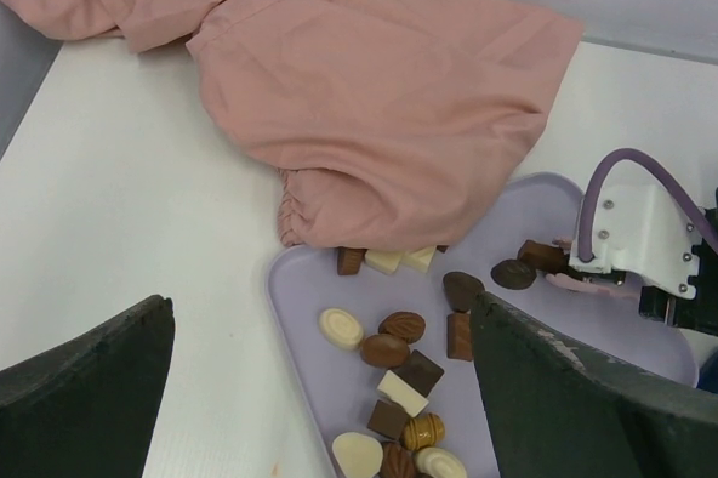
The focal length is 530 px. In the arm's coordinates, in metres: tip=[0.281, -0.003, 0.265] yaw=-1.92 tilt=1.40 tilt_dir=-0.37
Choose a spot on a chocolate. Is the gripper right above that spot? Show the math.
Chocolate: at (403, 324)
Spot straight below the gripper: (294, 443)
Gap right in the picture ≈ 0.081 m
Gap up in the picture ≈ 0.085 m
Picture right, in the arm's axes = (cos(yaw), sin(yaw)) = (cos(-1.92), sin(-1.92)) = (-0.342, -0.940)
Picture up, in the arm's axes = (-sin(yaw), cos(yaw)) = (0.940, -0.342)
Move = gap right × picture right + gap up × picture up = 0.081 × (-0.342, -0.940) + 0.085 × (0.940, -0.342) = (0.052, -0.105) m
New position = tip + move = (0.281, -0.003) + (0.052, -0.105) = (0.333, -0.108) m
Distance to move = √(0.052² + (-0.105)²) = 0.117 m
Lined up (within 0.02 m)? 0.117 ≥ 0.02, so no
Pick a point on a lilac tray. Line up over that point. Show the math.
Lilac tray: at (531, 212)
Spot straight below the gripper: (294, 443)
Gap right in the picture ≈ 0.212 m
Gap up in the picture ≈ 0.198 m
Picture right, in the arm's axes = (cos(yaw), sin(yaw)) = (cos(-1.92), sin(-1.92)) = (-0.342, -0.940)
Picture up, in the arm's axes = (-sin(yaw), cos(yaw)) = (0.940, -0.342)
Move = gap right × picture right + gap up × picture up = 0.212 × (-0.342, -0.940) + 0.198 × (0.940, -0.342) = (0.114, -0.267) m
New position = tip + move = (0.281, -0.003) + (0.114, -0.267) = (0.395, -0.270) m
Distance to move = √(0.114² + (-0.267)²) = 0.290 m
Lined up before the move (within 0.02 m)? 0.290 ≥ 0.02, so no
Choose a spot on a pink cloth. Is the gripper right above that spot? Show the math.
Pink cloth: at (381, 78)
Spot straight below the gripper: (294, 443)
Gap right in the picture ≈ 0.070 m
Gap up in the picture ≈ 0.300 m
Picture right, in the arm's axes = (cos(yaw), sin(yaw)) = (cos(-1.92), sin(-1.92)) = (-0.342, -0.940)
Picture up, in the arm's axes = (-sin(yaw), cos(yaw)) = (0.940, -0.342)
Move = gap right × picture right + gap up × picture up = 0.070 × (-0.342, -0.940) + 0.300 × (0.940, -0.342) = (0.258, -0.168) m
New position = tip + move = (0.281, -0.003) + (0.258, -0.168) = (0.539, -0.171) m
Distance to move = √(0.258² + (-0.168)²) = 0.308 m
Lined up (within 0.02 m)? 0.308 ≥ 0.02, so no
